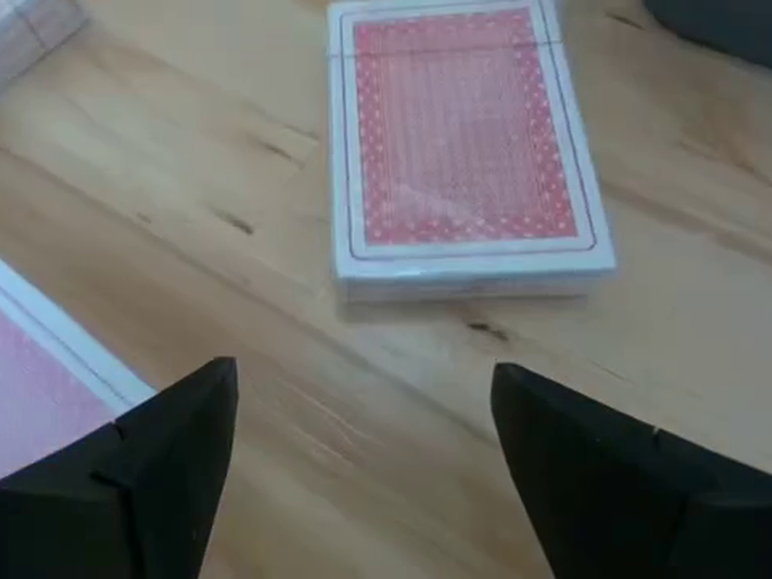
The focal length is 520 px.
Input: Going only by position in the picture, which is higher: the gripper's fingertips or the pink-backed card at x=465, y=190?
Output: the pink-backed card at x=465, y=190
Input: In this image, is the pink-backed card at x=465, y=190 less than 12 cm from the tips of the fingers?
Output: yes
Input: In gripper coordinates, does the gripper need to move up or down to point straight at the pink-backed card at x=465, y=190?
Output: up
